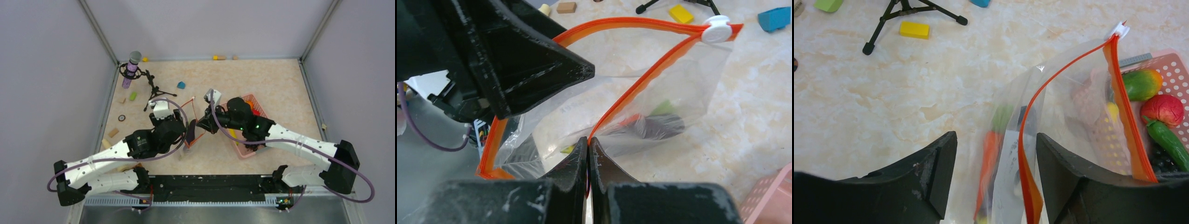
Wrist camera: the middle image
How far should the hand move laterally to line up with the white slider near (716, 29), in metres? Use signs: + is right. +0.077
